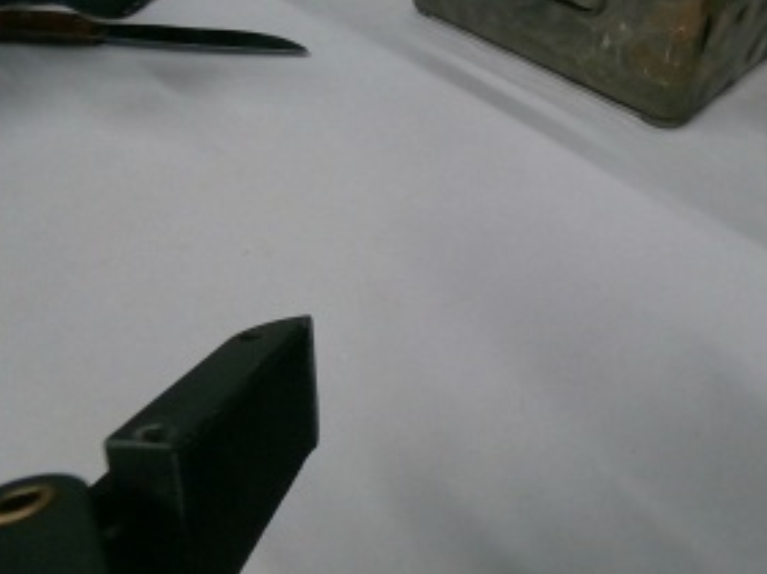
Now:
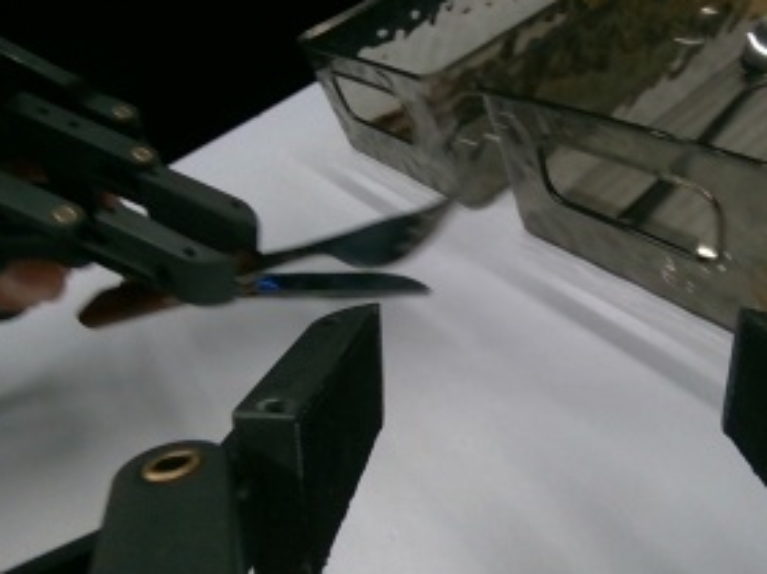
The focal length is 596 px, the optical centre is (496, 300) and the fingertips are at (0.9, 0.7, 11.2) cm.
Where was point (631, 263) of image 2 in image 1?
[519, 37]
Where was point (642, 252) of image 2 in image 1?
[534, 24]
